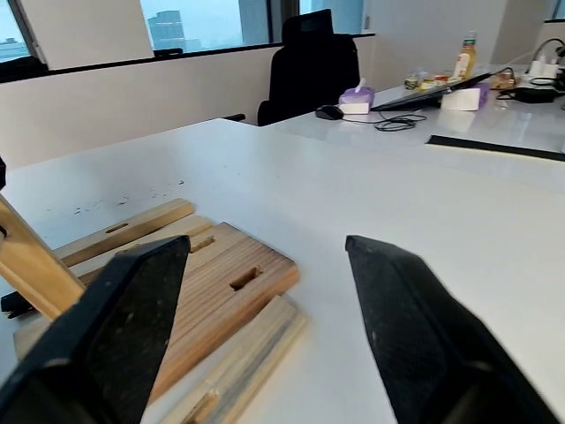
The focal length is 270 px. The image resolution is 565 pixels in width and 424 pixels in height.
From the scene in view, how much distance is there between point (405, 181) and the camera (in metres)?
0.448

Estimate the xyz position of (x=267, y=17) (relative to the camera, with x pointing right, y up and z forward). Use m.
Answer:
(-0.054, 1.387, 1.772)

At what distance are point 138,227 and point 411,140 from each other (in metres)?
0.598

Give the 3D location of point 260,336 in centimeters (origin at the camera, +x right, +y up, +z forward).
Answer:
(-1.2, -8.7, 21.5)

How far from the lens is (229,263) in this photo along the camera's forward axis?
285 mm

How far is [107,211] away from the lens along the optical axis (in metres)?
0.458

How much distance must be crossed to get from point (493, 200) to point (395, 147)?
0.850 ft

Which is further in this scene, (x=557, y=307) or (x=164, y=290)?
(x=557, y=307)

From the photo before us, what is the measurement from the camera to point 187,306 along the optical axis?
237mm

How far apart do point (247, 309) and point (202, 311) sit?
0.039m

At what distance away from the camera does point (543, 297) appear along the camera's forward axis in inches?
9.29

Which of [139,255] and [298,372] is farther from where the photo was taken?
[298,372]

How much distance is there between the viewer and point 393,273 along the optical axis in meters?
0.069

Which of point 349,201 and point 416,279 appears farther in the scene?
point 349,201

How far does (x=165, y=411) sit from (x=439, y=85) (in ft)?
3.835

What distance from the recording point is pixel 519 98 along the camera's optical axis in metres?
0.819

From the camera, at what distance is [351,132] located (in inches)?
28.12

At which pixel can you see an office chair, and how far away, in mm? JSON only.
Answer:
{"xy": [312, 62], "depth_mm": 1400}
